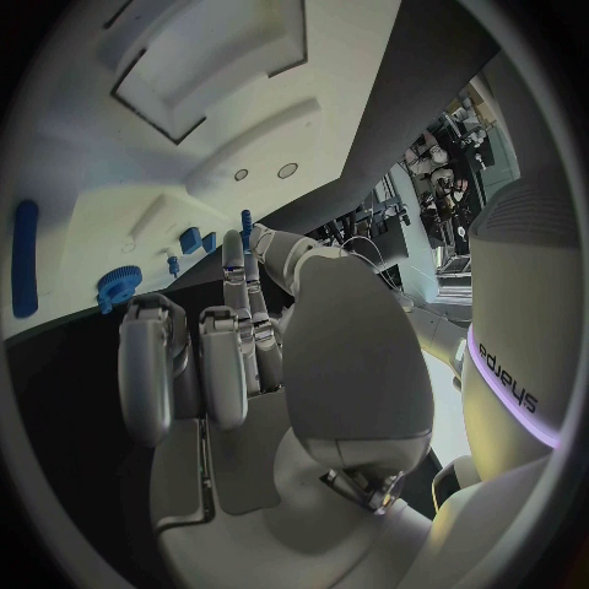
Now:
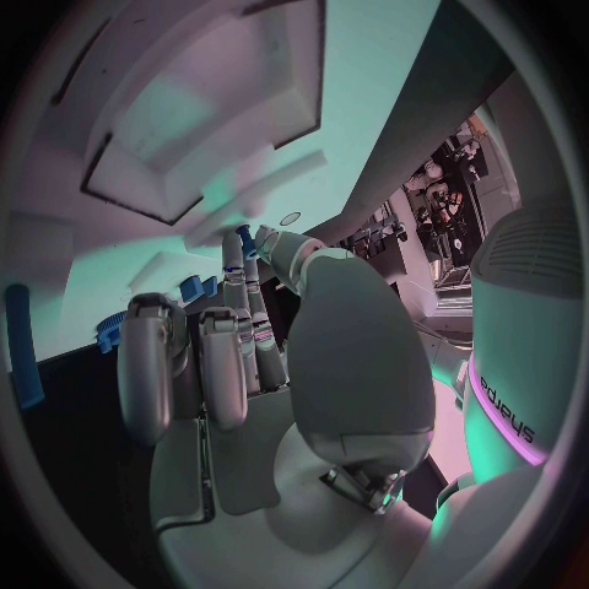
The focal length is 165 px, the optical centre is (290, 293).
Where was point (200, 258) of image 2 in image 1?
[201, 205]
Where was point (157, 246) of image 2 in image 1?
[160, 187]
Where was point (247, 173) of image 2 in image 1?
[245, 114]
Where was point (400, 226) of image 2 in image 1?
[403, 208]
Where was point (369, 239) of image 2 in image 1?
[372, 220]
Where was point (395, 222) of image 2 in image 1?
[398, 204]
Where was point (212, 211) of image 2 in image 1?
[212, 153]
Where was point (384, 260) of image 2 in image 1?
[386, 242]
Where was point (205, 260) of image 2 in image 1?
[205, 209]
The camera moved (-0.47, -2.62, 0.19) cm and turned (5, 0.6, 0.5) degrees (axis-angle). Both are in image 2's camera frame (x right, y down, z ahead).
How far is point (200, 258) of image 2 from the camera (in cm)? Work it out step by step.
Same point in image 1: (201, 205)
Lens distortion: too large to triangulate
Depth by eye ≈ 12.9 cm
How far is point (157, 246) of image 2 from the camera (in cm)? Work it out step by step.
Same point in image 1: (160, 187)
Lens distortion: too large to triangulate
Depth by eye ≈ 8.4 cm
